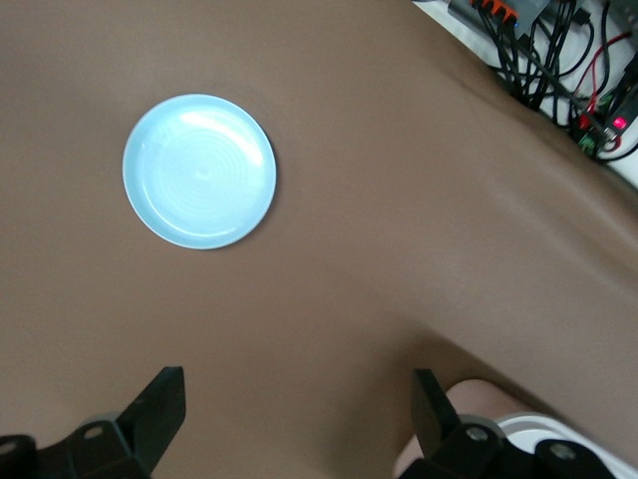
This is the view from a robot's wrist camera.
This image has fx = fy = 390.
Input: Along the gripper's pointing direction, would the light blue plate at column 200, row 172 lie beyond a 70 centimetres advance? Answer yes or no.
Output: No
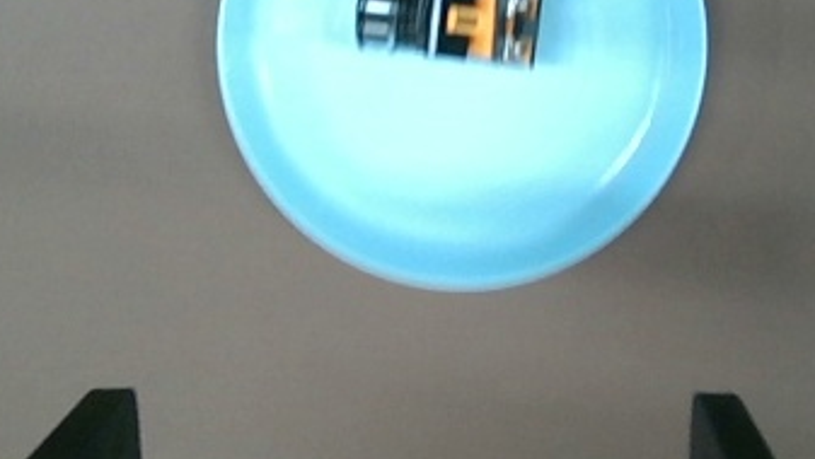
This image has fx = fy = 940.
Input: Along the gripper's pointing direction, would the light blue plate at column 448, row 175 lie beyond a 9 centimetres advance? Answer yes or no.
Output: Yes
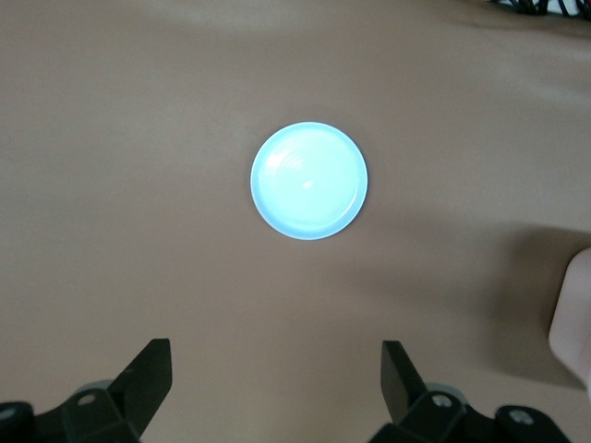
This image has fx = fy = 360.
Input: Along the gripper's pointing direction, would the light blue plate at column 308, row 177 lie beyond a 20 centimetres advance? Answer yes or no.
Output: Yes
